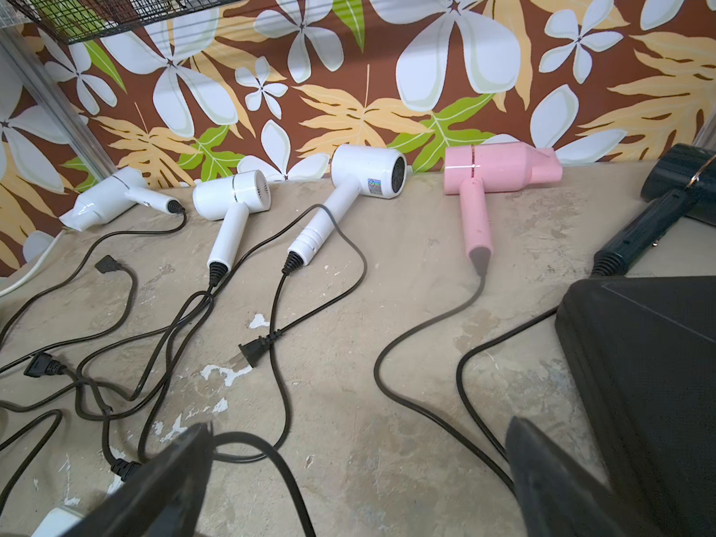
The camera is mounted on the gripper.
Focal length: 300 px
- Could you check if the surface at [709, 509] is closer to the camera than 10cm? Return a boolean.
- false
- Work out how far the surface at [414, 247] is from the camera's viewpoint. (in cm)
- 41.5cm
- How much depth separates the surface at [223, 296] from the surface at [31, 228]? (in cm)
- 22.1cm
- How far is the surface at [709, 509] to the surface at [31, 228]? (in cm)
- 101.4cm
